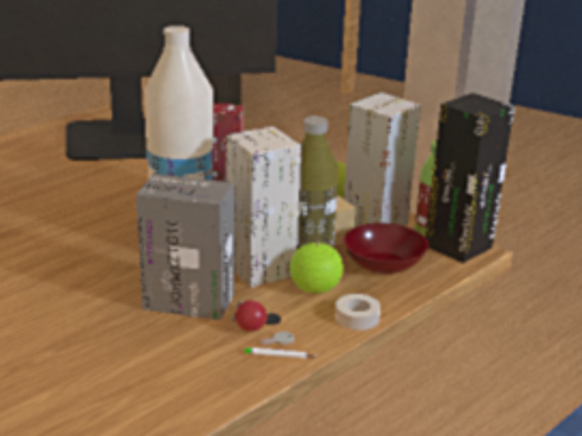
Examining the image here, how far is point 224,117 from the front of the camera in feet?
4.668

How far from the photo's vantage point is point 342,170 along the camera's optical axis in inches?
59.18

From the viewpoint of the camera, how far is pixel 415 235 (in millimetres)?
1407

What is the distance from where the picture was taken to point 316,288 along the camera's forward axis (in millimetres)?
1289

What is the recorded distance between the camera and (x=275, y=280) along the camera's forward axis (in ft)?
4.400

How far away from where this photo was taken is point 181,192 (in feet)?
3.944

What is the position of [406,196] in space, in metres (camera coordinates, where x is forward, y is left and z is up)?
(1.482, -0.172, 0.031)

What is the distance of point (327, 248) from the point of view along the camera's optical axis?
1.299 m

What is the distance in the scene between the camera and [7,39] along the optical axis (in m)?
1.655

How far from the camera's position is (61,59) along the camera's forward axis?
1684 millimetres

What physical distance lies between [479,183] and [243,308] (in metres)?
0.381

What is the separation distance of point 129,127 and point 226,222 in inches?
24.05

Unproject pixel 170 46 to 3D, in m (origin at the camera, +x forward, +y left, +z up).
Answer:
(1.277, 0.152, 0.214)

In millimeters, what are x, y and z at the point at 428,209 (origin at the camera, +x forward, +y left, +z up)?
(1420, -195, 11)
